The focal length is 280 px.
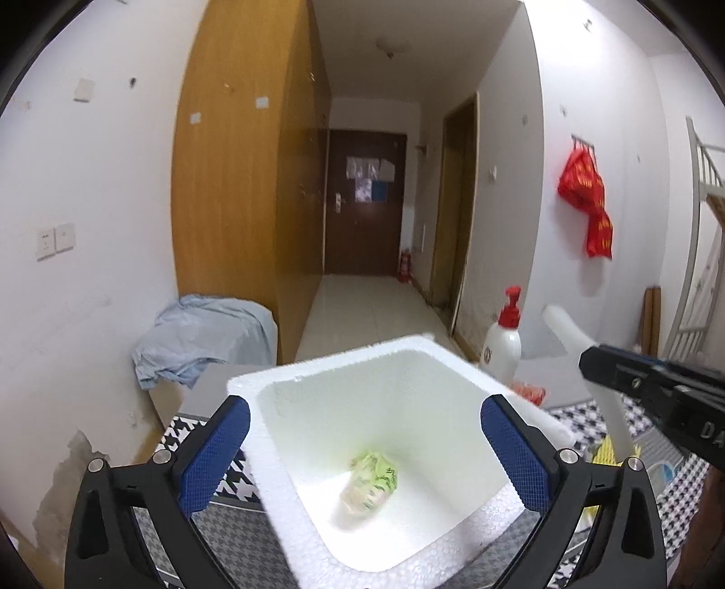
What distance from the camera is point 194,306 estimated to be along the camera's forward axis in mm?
1235

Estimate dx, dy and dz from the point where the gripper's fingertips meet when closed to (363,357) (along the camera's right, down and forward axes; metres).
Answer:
(-0.001, -0.001, 0.094)

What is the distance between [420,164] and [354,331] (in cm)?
240.5

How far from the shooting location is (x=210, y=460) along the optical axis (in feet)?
0.24

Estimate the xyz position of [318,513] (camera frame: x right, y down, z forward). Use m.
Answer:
(-0.045, 0.192, 0.219)

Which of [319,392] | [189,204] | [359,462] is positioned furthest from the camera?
[189,204]

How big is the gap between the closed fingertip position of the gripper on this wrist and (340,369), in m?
0.08

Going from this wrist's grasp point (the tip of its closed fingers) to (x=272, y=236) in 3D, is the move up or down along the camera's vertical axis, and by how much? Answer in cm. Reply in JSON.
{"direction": "up", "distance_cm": 40.4}

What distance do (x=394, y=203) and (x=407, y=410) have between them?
3688 millimetres

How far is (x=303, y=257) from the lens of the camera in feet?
6.99

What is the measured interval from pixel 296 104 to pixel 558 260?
167.9cm

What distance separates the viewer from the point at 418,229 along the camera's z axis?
3391mm

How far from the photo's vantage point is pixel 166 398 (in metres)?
0.92

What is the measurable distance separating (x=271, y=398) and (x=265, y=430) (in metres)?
0.04

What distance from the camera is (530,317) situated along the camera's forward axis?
133.2cm

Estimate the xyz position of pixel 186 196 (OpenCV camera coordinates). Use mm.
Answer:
(-887, -593, 1095)

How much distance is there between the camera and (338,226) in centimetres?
363.2

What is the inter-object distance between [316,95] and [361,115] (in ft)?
4.88

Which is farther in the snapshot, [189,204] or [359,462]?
[189,204]

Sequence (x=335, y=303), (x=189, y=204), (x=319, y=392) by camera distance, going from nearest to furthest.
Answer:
(x=319, y=392), (x=189, y=204), (x=335, y=303)

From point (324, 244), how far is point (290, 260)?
2.19m

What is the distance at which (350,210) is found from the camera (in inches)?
140.14

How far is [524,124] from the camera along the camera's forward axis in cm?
109.0

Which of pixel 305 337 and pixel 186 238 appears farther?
pixel 305 337

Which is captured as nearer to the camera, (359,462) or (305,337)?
(359,462)

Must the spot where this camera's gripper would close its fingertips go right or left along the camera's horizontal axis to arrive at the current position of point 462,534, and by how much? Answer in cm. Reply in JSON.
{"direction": "right", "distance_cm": 4.1}

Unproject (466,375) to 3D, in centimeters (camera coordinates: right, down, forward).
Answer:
(7.9, 4.7, 20.4)
